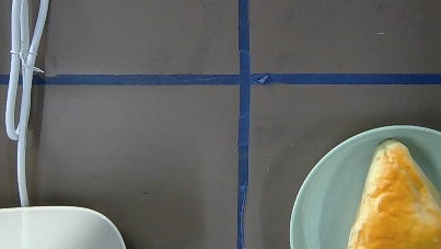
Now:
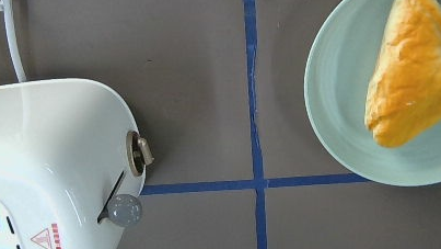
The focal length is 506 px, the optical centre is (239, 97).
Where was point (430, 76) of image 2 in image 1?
[406, 229]
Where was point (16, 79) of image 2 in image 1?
[19, 203]
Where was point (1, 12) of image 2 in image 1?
[15, 141]
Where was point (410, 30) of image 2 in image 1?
[388, 185]
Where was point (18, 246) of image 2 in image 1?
out of view
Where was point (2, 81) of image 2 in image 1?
[5, 204]
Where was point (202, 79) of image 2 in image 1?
[194, 214]
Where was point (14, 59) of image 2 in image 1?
[20, 184]
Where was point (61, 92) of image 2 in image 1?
[61, 221]
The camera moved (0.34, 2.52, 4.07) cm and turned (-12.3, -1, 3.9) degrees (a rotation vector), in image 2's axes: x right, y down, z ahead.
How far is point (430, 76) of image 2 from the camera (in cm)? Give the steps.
Same point in image 1: (406, 229)
Lens distortion: small
Corrected for the turn = (406, 229) rotated by (12.3, 1, -3.9) degrees = (416, 106)
Disparity in y = 106 − 76 = 30 px
Pixels from centre = 106 − 97 = 9 px
Depth = (focal length × move down − pixels from centre × move ahead) ÷ disparity = (506 × 2.52 − 9 × 4.07) ÷ 30 = (1275.12 − 36.63) ÷ 30 = 1238.49 ÷ 30 = 41.3 cm
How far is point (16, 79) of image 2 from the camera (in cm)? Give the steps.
Same point in image 1: (19, 203)
Lens distortion: small
Corrected for the turn = (19, 203) rotated by (12.3, 1, -3.9) degrees = (38, 106)
Disparity in y = 106 − 79 = 27 px
Pixels from centre = 106 − 97 = 9 px
Depth = (focal length × move down − pixels from centre × move ahead) ÷ disparity = (506 × 2.52 − 9 × 4.07) ÷ 27 = (1275.12 − 36.63) ÷ 27 = 1238.49 ÷ 27 = 45.9 cm
